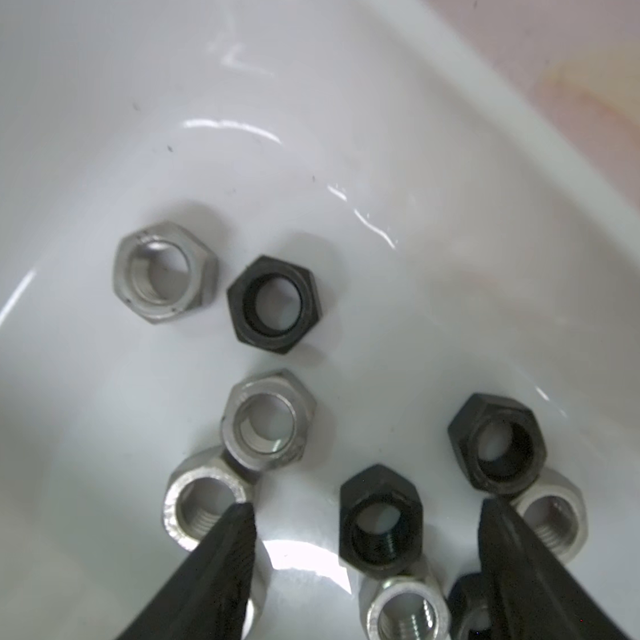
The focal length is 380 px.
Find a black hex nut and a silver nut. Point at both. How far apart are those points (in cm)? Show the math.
Black hex nut: at (268, 269), depth: about 10.5 cm
Silver nut: at (158, 290), depth: about 10.9 cm
Difference in the image plane: about 3.3 cm
Depth difference = 10.9 - 10.5 = 0.4 cm
Distance = sqrt(difference in the image plane^2 + depth difference^2) = sqrt(3.3^2 + 0.4^2) = 3.3 cm
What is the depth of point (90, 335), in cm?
11.3
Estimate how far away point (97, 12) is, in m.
0.111
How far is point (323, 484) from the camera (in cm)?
11.9
